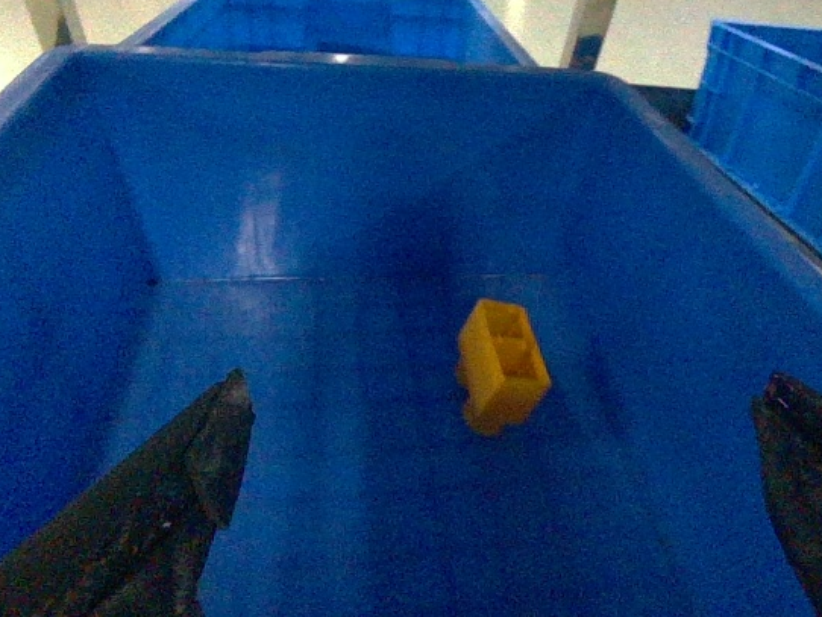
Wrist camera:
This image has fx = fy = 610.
Prompt: How far do the fingertips need to slide left or right to match up with the yellow block?
Response: Probably 0.9 inches to the right.

Prompt: Compute the depth of the yellow block in camera coordinates.
Response: Approximately 13.3 inches.

